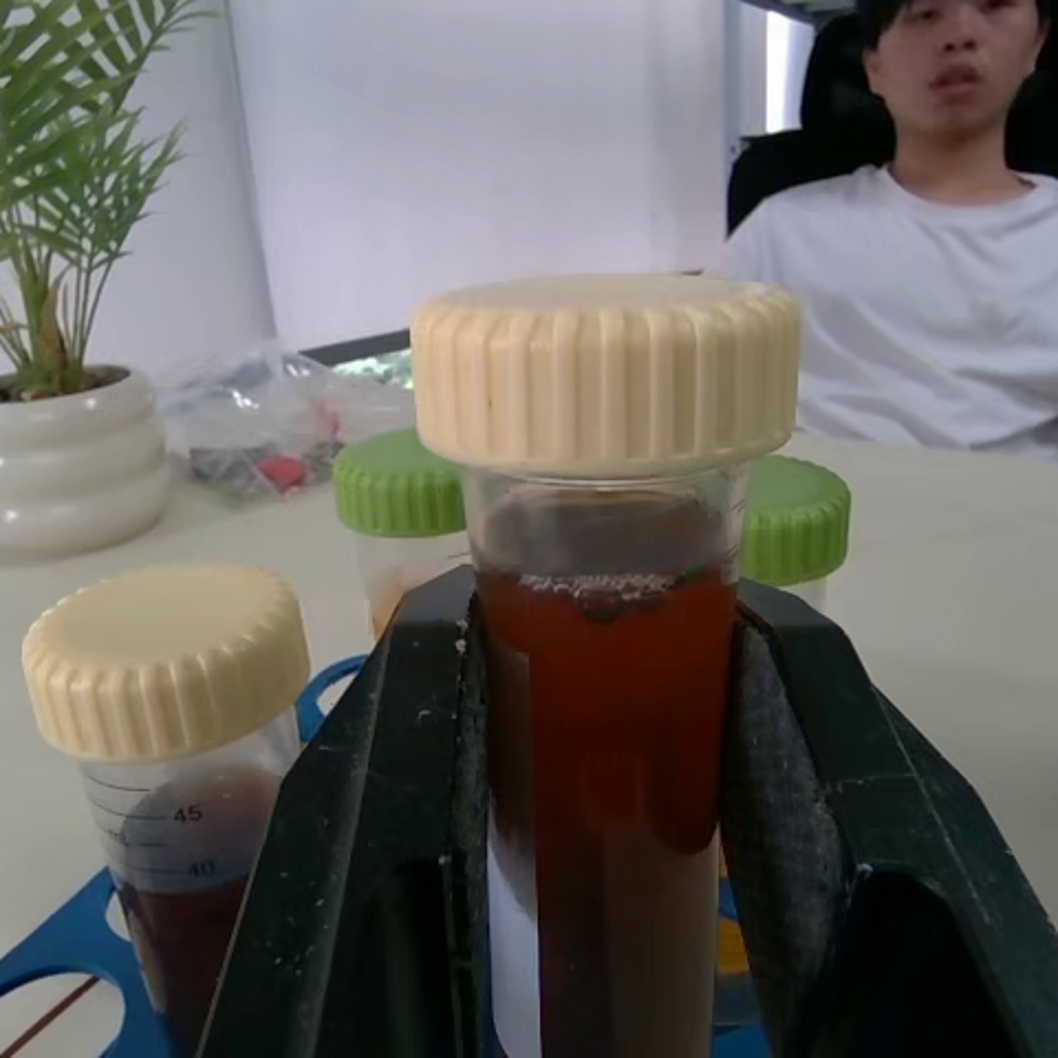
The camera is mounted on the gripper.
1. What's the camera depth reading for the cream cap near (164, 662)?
10.4 centimeters
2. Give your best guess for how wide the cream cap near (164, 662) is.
3.3 centimeters
